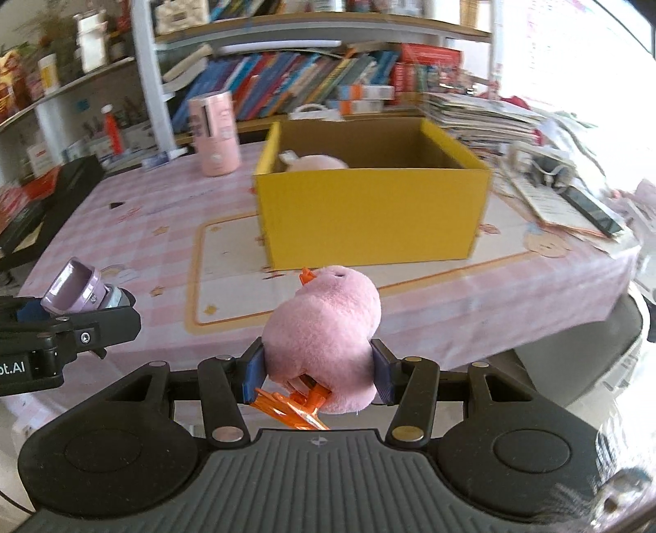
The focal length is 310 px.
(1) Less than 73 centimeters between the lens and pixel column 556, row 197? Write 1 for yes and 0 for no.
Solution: 1
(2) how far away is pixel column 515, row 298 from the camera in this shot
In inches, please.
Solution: Estimated at 12.8 inches.
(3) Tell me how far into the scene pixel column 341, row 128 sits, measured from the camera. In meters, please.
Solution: Roughly 0.431 meters from the viewpoint.
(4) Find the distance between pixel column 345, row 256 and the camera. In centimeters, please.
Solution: Somewhere near 33.3 centimeters.
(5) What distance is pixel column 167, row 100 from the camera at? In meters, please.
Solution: That's 0.672 meters.
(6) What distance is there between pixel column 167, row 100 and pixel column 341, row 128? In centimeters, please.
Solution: Best guess: 56.8 centimeters.
